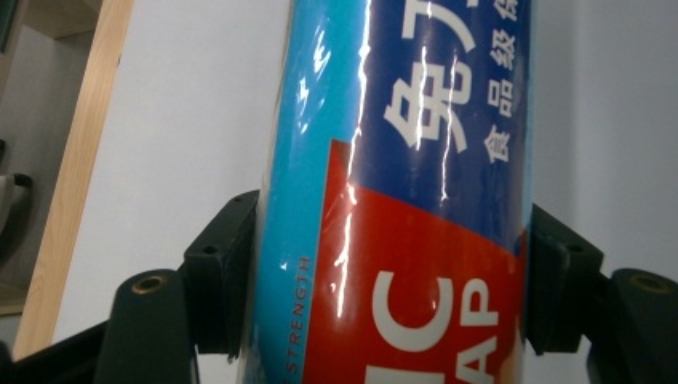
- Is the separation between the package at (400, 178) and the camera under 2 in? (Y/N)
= N
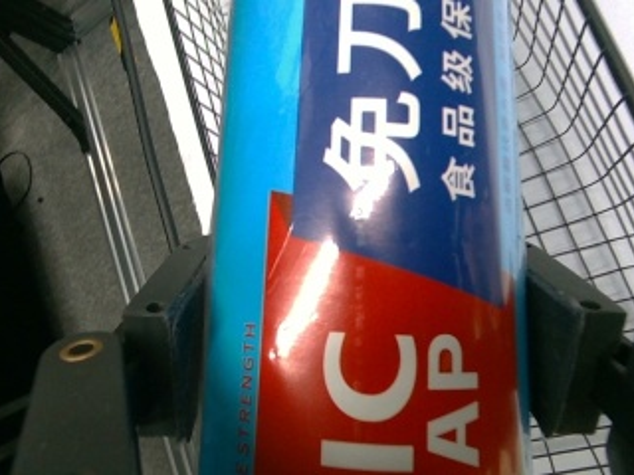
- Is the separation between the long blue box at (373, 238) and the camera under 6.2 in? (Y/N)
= Y
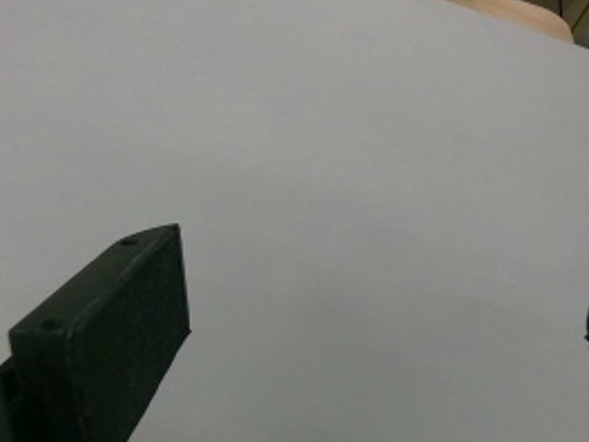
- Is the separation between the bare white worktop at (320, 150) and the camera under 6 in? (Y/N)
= N
